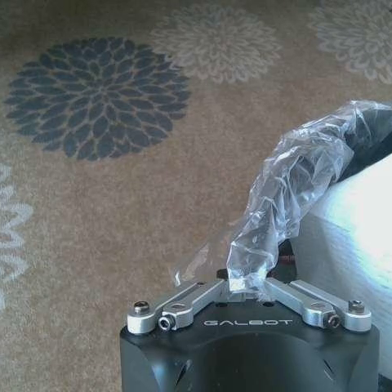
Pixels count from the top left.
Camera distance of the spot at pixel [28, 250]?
Approx. 524 mm
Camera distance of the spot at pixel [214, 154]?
Approx. 643 mm
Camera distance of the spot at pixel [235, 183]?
Approx. 610 mm
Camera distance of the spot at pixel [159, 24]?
Approx. 848 mm
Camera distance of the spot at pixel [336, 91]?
Approx. 765 mm
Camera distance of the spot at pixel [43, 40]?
Approx. 785 mm
